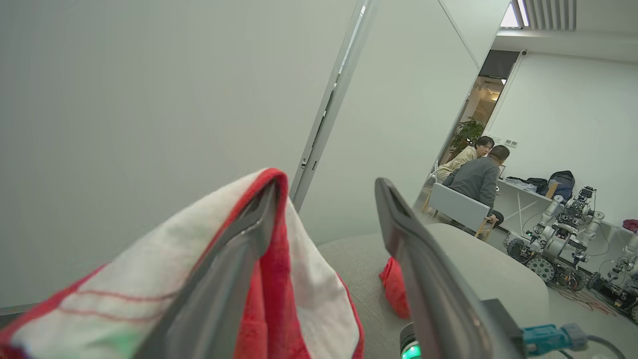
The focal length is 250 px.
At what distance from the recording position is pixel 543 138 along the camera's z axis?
330.6 cm

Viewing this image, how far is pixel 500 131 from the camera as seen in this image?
12.144ft

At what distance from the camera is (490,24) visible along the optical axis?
1.200 m

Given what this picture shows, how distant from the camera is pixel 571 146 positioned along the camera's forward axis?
3073 mm

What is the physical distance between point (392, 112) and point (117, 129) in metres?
0.886

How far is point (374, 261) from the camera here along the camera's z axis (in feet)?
2.014

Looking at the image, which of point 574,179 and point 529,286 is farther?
point 574,179

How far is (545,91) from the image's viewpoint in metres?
3.294

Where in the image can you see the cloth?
(149, 294)

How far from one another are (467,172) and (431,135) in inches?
68.17

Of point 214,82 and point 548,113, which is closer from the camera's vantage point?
point 214,82

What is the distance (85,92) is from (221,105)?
0.794ft

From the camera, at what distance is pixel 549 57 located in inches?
128.56

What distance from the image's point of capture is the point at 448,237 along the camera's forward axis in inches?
41.23

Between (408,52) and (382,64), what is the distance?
0.146 metres

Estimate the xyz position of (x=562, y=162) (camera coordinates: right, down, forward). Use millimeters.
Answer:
(3236, -106, 3133)

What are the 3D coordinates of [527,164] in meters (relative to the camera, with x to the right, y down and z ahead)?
(2.972, -0.086, 3.428)

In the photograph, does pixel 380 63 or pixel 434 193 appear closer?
pixel 380 63
